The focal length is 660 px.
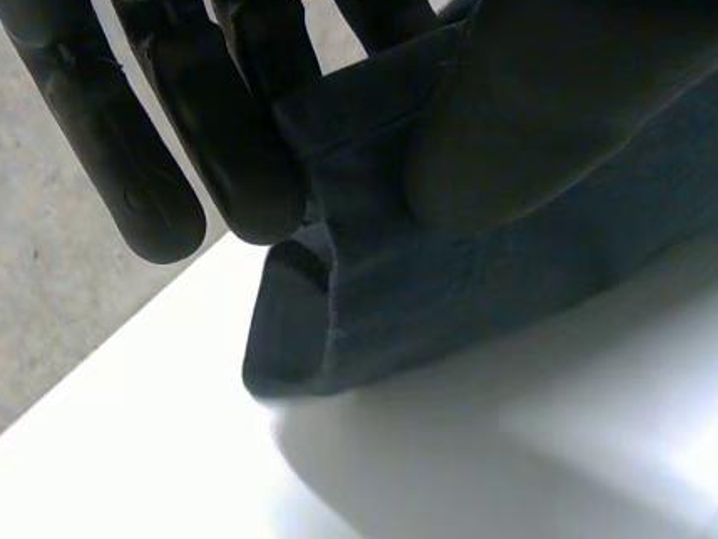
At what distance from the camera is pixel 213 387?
369 mm

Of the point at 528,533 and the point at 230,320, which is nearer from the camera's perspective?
the point at 528,533

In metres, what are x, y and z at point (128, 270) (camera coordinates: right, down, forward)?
(-0.218, 0.001, 0.613)

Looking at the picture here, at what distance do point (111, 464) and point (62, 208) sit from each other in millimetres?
293

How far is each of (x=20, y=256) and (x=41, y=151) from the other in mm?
95

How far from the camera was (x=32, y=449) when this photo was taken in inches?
19.08

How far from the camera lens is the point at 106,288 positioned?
60.6 cm

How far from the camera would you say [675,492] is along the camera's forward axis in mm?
168

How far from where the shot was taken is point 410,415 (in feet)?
0.81

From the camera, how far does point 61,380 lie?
1.961 feet

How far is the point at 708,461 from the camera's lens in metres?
0.17

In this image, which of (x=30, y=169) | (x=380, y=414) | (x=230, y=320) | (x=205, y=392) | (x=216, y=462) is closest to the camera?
(x=380, y=414)

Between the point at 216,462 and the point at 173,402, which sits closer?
the point at 216,462

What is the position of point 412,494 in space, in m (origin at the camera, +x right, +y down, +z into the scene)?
(0.017, 0.073, 0.217)

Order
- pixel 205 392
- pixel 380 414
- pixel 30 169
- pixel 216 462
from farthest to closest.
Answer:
pixel 30 169 > pixel 205 392 > pixel 216 462 > pixel 380 414

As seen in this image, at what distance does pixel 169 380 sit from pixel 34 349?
23.8 centimetres

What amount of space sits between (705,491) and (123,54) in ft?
1.89

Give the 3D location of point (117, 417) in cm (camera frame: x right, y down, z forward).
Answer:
(-15.8, 9.7, 42.8)

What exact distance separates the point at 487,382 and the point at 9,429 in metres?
0.50

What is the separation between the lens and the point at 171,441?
34.8 cm

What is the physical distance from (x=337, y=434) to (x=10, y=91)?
460mm

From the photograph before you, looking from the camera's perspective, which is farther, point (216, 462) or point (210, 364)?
point (210, 364)

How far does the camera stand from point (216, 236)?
64.5cm
